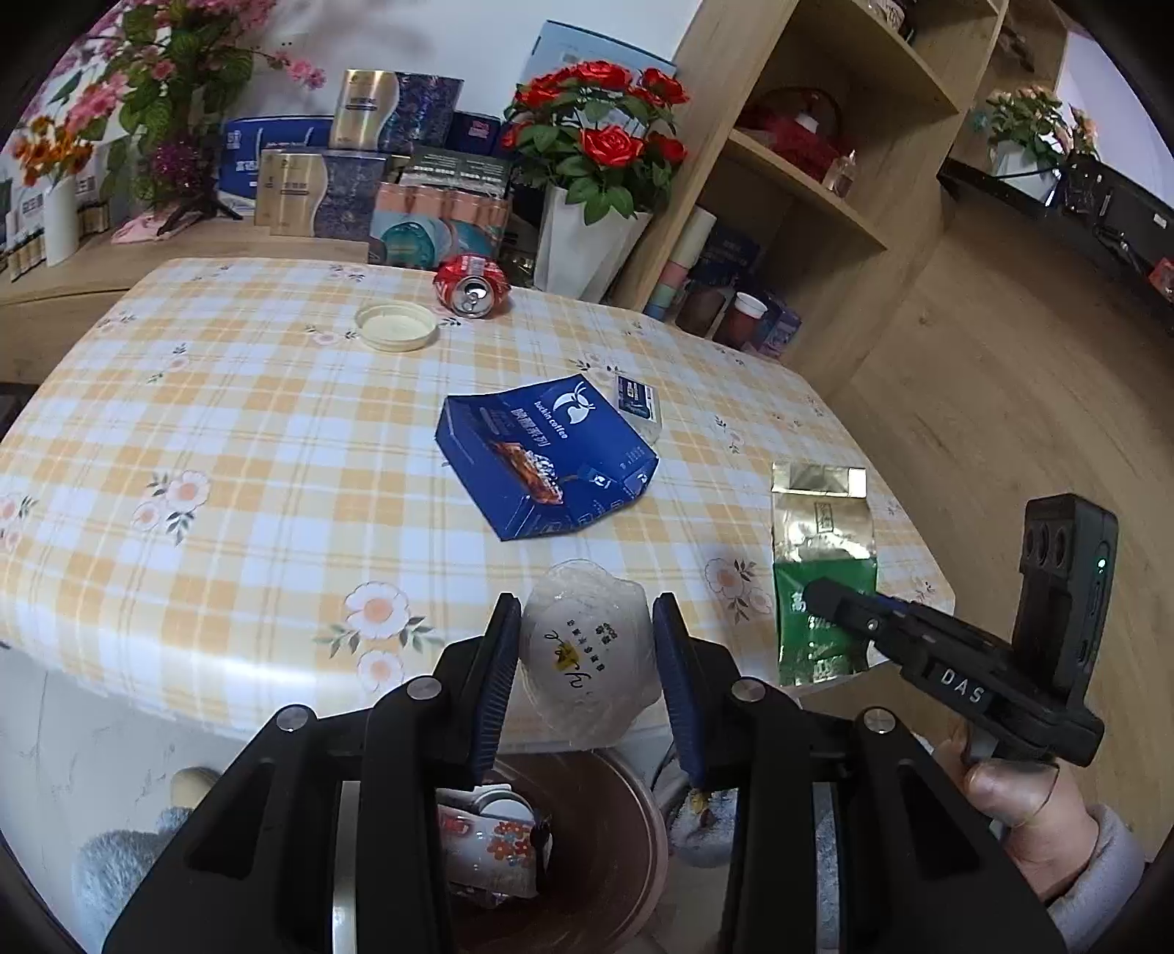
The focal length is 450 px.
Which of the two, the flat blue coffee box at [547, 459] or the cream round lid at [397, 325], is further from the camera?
cream round lid
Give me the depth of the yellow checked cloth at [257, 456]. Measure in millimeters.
272
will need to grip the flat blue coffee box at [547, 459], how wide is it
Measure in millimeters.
160
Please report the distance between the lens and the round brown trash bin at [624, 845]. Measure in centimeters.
35
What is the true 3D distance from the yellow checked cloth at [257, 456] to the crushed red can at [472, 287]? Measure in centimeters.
32
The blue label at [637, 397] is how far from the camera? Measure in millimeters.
455
